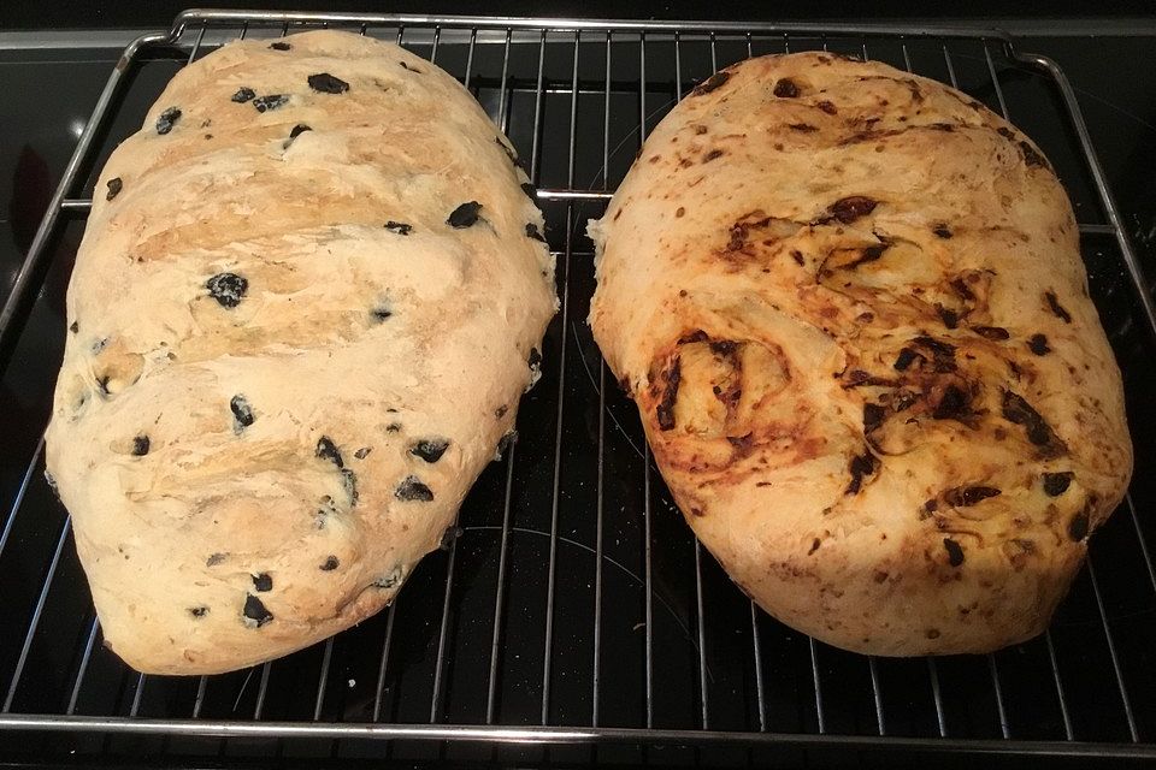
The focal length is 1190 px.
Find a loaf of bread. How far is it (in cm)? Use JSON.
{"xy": [288, 344], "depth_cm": 45.3}
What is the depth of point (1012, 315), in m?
0.45
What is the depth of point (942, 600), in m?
0.42
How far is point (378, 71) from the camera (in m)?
0.53
